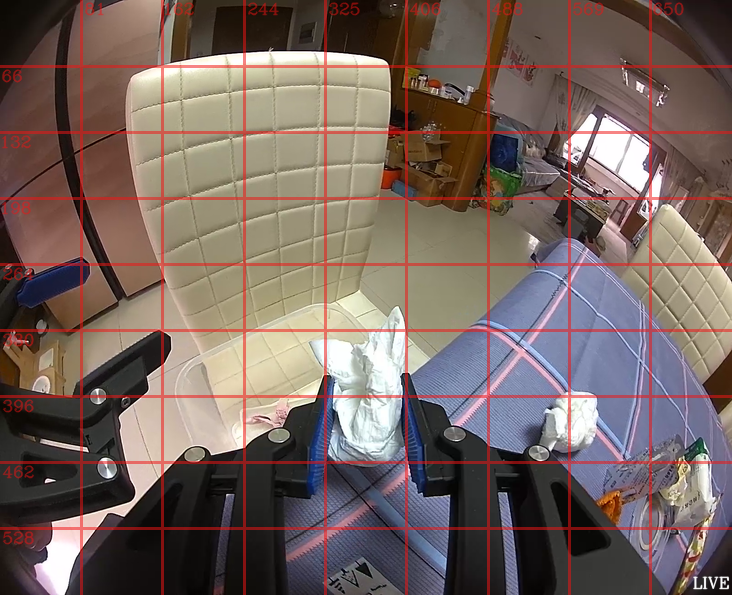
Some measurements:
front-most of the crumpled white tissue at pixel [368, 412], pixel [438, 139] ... The crumpled white tissue at pixel [368, 412]
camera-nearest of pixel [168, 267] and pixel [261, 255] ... Pixel [168, 267]
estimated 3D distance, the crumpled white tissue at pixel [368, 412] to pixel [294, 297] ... 471 millimeters
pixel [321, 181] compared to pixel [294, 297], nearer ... Pixel [321, 181]
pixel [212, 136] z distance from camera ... 254 millimeters
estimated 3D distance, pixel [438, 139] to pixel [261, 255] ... 1952 millimeters
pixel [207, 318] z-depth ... 420 millimeters
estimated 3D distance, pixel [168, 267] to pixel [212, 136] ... 184 millimeters
